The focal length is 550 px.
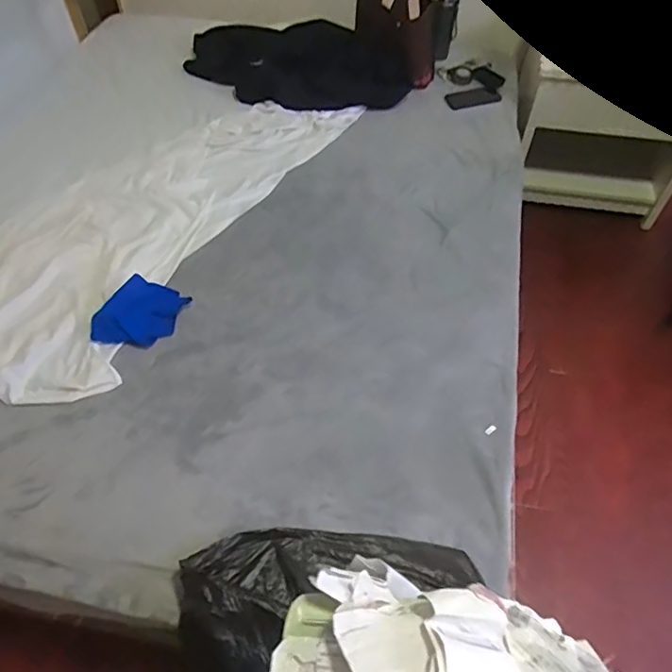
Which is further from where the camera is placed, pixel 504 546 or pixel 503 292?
pixel 503 292

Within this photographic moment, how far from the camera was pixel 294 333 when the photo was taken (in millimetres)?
1189

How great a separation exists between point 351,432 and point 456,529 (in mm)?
252

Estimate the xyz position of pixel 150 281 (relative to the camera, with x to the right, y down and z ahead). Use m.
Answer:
(-0.426, -0.125, 1.266)

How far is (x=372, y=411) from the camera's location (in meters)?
1.075

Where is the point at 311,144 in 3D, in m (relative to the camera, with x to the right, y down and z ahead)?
(-0.072, -0.569, 1.642)

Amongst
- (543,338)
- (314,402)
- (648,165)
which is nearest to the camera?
(314,402)

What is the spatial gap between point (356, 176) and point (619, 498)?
1101 millimetres

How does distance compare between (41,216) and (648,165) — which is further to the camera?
(648,165)

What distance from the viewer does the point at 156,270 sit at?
1301 mm

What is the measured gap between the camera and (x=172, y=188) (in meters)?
1.485

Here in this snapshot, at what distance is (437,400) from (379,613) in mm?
587

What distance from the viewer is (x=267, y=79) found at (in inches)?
70.20

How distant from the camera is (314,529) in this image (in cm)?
94.5

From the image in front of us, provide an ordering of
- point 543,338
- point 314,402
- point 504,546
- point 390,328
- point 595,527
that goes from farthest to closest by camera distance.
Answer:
point 543,338, point 595,527, point 390,328, point 314,402, point 504,546

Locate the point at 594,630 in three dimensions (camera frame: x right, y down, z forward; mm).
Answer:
(583, 663, 1244)

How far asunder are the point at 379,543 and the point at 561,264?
146.2cm

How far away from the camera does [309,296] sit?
49.33 inches

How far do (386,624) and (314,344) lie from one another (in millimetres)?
689

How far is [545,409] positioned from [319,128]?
42.22 inches

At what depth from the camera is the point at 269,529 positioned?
3.071 ft

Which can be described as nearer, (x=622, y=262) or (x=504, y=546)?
(x=504, y=546)

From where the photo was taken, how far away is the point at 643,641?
122.0cm
